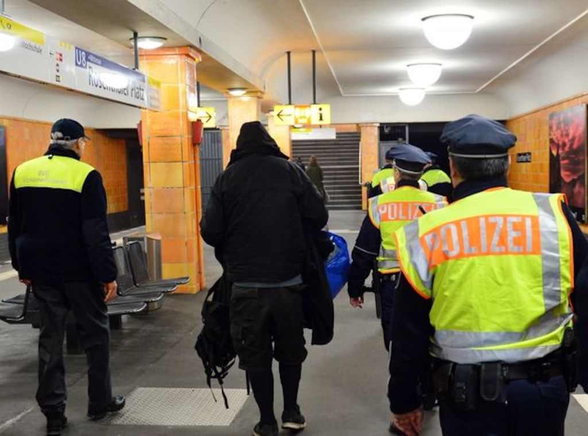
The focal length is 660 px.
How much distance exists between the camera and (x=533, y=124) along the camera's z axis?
51.2 ft

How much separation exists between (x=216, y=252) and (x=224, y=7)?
200 inches

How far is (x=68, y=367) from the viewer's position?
4.99 m

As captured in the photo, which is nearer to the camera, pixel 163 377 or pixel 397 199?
pixel 397 199

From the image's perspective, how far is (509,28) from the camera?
979 centimetres

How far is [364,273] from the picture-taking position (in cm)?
380

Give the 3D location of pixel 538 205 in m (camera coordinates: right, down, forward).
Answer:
(0.73, -0.04, 1.97)

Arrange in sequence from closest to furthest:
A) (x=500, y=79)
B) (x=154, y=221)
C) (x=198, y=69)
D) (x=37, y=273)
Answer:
(x=37, y=273) → (x=154, y=221) → (x=198, y=69) → (x=500, y=79)

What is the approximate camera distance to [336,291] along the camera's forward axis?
165 inches

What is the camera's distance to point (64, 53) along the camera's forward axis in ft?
16.0

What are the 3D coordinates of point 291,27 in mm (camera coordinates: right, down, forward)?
(-30, -2814, 9797)

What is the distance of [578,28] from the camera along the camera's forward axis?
9781 millimetres

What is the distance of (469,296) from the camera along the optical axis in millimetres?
1910

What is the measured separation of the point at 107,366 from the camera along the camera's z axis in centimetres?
386

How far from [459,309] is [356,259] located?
6.16 feet

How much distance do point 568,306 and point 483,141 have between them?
1.82ft

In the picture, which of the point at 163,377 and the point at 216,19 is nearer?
the point at 163,377

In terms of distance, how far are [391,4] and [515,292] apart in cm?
695

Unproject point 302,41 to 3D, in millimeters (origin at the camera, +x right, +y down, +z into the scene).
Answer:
(146, -2891, 10852)

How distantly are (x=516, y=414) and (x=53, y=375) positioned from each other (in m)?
2.66

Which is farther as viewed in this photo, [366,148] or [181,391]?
[366,148]

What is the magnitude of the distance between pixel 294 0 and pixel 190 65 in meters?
1.57

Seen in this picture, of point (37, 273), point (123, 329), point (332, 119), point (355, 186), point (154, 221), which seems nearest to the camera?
point (37, 273)
